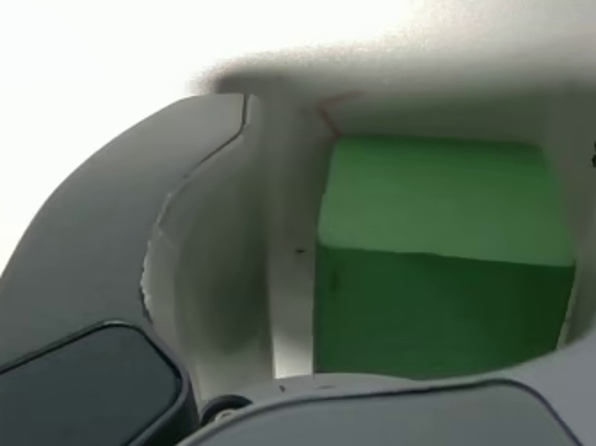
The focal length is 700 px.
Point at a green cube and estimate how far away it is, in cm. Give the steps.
Pixel: (445, 254)
Edge pixels: (316, 254), (572, 263)
Size in the image = sqrt((572 - 316)^2 + (263 - 254)^2) = 256 px
Actual size: about 3.8 cm
Distance = focal length * actual size / size in the image = 700 * 3.8 / 256 = 10.4 cm
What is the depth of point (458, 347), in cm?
11.2
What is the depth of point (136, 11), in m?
0.14
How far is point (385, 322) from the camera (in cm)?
11.3
